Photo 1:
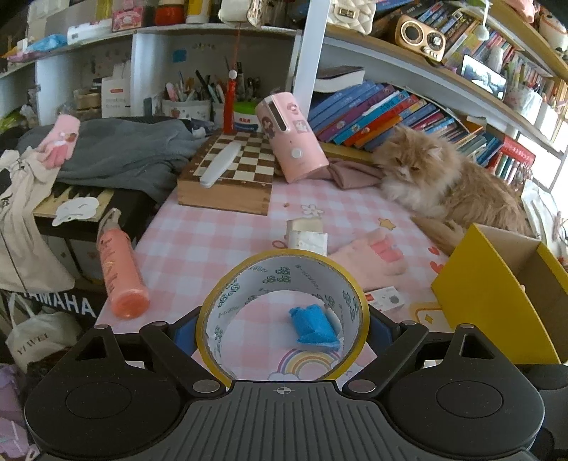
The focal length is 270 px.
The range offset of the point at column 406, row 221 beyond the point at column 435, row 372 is four hundred twenty-three millimetres.
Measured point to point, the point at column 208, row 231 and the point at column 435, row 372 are three hundred forty millimetres apart.
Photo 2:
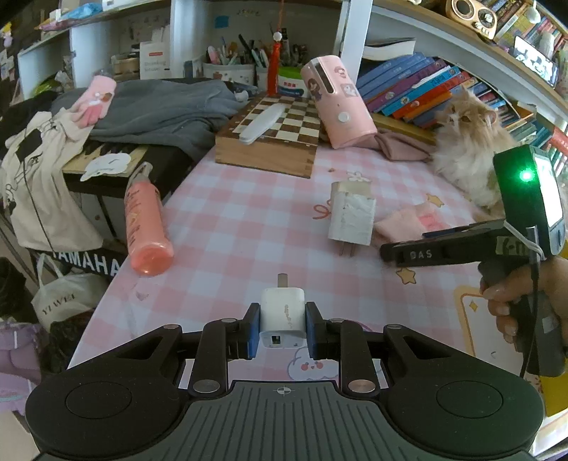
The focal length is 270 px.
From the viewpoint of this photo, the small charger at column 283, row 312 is one hundred twenty-seven millimetres away.
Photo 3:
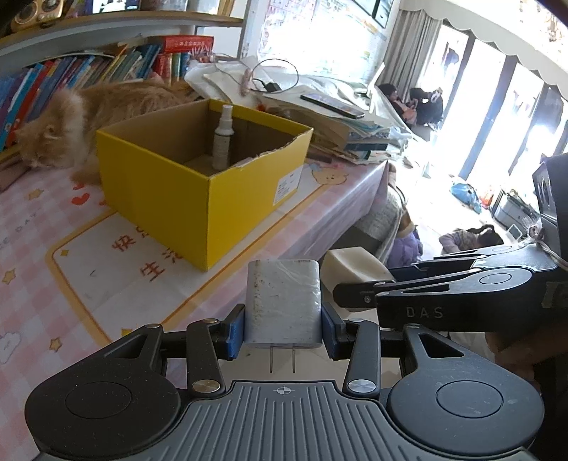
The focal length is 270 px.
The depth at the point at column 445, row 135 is three thousand one hundred seventy-seven millimetres.
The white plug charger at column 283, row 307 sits one hundred thirty millimetres from the camera.
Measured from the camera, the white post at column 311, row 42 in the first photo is four hundred seven millimetres away.
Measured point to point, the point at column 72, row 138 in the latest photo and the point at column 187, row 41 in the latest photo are five hundred sixty-three millimetres apart.
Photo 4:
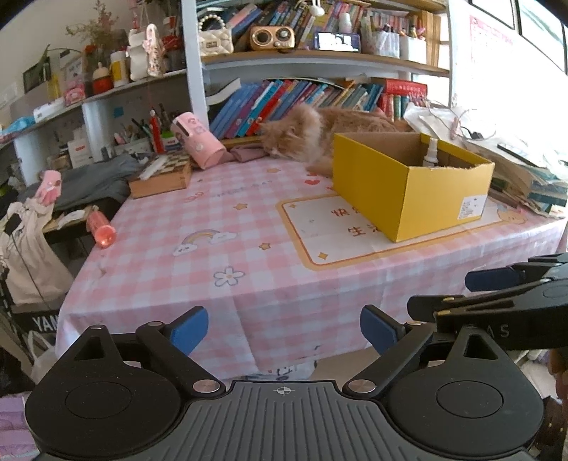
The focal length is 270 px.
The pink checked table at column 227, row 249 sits three hundred eighty-two millimetres from the camera.
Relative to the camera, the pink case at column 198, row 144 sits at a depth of six hundred thirty-nine millimetres.
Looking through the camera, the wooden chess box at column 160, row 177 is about five hundred sixty-five millimetres away.
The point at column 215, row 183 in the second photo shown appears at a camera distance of three hundred forty-three millimetres.
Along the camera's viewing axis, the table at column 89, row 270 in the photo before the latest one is two hundred forty-seven millimetres out.
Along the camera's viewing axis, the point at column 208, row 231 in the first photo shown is three hundred sixty millimetres out.
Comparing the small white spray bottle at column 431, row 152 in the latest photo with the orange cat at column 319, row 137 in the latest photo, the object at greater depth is the orange cat.
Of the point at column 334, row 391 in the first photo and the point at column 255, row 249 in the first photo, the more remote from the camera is the point at column 255, row 249 in the first photo.
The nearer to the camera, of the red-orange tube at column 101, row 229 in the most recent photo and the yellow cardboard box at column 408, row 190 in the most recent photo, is the yellow cardboard box.
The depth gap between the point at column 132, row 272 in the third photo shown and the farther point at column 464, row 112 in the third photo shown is two thousand six hundred five millimetres.
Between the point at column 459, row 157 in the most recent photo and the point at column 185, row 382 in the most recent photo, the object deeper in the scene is the point at column 459, row 157 in the most recent photo.
